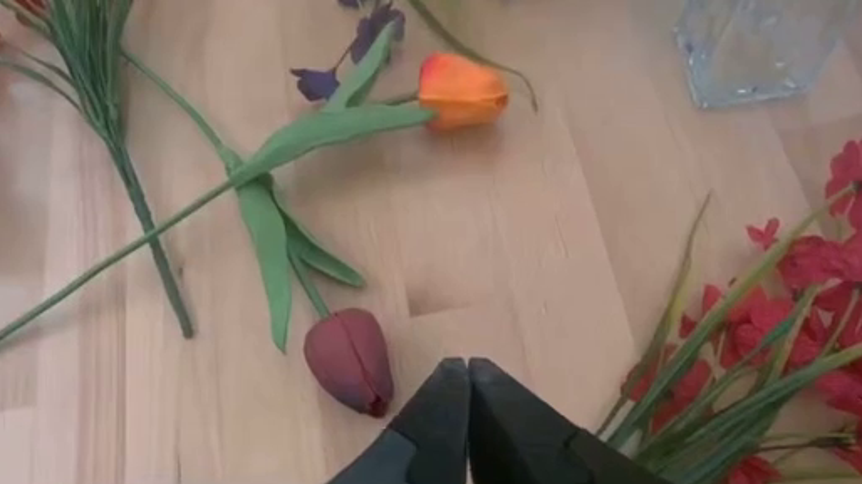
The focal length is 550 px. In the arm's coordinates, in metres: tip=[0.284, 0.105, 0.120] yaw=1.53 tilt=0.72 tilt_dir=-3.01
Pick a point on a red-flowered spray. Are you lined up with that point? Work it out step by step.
Red-flowered spray: pixel (790, 342)
Spot straight below the gripper: (482, 445)
Gap right in the picture ≈ 0.119 m
Gap up in the picture ≈ 0.035 m
Picture right, in the arm's axes = (cos(yaw), sin(yaw)) = (cos(1.53), sin(1.53)) = (0.041, 0.999)
Picture up, in the arm's axes = (-sin(yaw), cos(yaw)) = (-0.999, 0.041)
Move = gap right × picture right + gap up × picture up = 0.119 × (0.041, 0.999) + 0.035 × (-0.999, 0.041) = (-0.030, 0.120) m
New position = tip + move = (0.284, 0.105) + (-0.030, 0.120) = (0.254, 0.225) m
Length of the move = √((-0.030)² + 0.120²) = 0.124 m
Lined up (within 0.02 m)? 0.124 ≥ 0.02, so no
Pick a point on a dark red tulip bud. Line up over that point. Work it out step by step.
Dark red tulip bud: pixel (349, 359)
Spot straight below the gripper: (482, 445)
Gap right in the picture ≈ -0.048 m
Gap up in the picture ≈ 0.029 m
Picture right, in the arm's axes = (cos(yaw), sin(yaw)) = (cos(1.53), sin(1.53)) = (0.041, 0.999)
Picture up, in the arm's axes = (-sin(yaw), cos(yaw)) = (-0.999, 0.041)
Move = gap right × picture right + gap up × picture up = -0.048 × (0.041, 0.999) + 0.029 × (-0.999, 0.041) = (-0.031, -0.047) m
New position = tip + move = (0.284, 0.105) + (-0.031, -0.047) = (0.253, 0.058) m
Length of the move = √((-0.031)² + (-0.047)²) = 0.056 m
Already lined up (within 0.02 m)? 0.056 ≥ 0.02, so no
